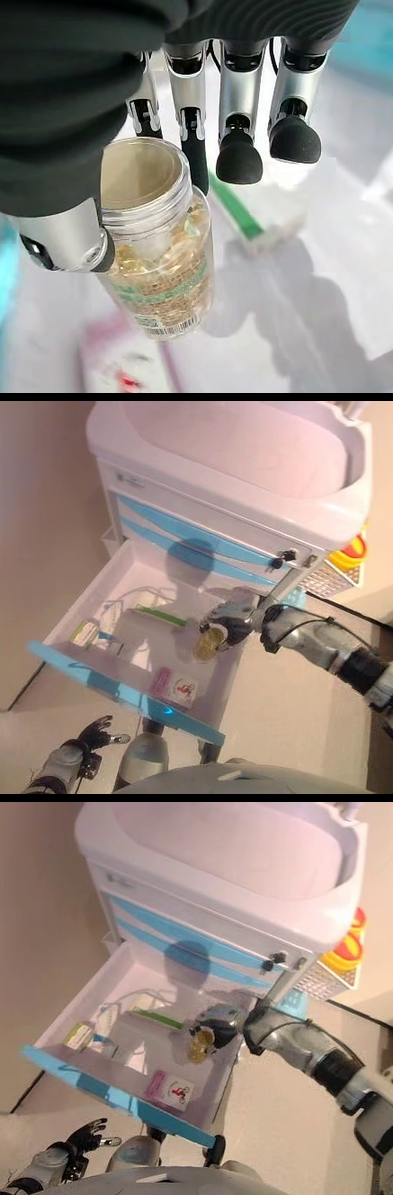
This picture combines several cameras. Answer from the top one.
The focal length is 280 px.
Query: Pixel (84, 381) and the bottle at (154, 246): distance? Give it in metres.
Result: 0.230
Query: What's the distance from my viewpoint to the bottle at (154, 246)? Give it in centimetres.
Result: 10.2
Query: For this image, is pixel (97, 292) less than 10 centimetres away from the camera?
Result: no
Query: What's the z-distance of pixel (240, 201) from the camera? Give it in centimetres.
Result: 35.7
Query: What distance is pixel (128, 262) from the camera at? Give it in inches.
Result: 4.0
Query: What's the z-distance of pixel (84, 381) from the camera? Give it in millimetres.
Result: 255
